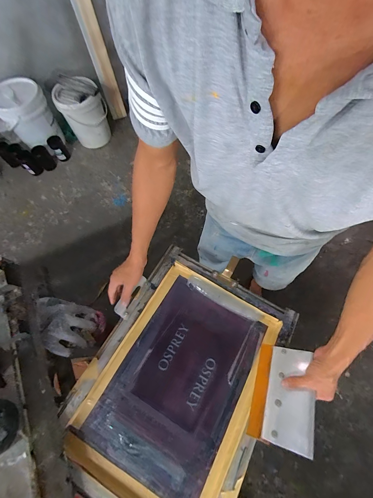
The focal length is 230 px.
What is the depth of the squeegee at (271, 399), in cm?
51.8
